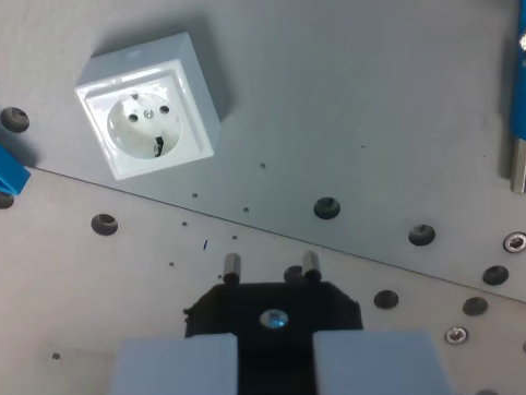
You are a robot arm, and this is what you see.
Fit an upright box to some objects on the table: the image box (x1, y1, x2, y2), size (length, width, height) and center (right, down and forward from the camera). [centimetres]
white power socket: [75, 33, 220, 180], [6.3, 6.1, 5.1], [-6.3, -5.5, 38.3] cm

